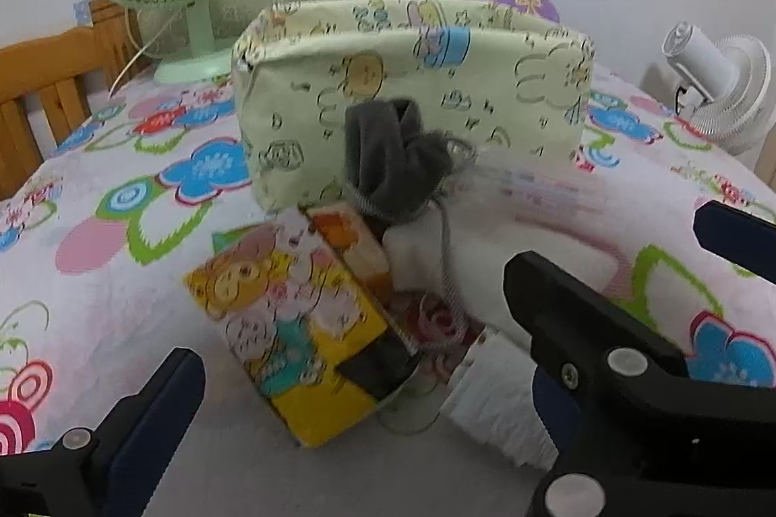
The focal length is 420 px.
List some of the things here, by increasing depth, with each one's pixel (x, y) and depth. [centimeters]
1. white cloth roll: [490, 398]; 12.6 cm
2. yellow cartoon box: [311, 339]; 12.6 cm

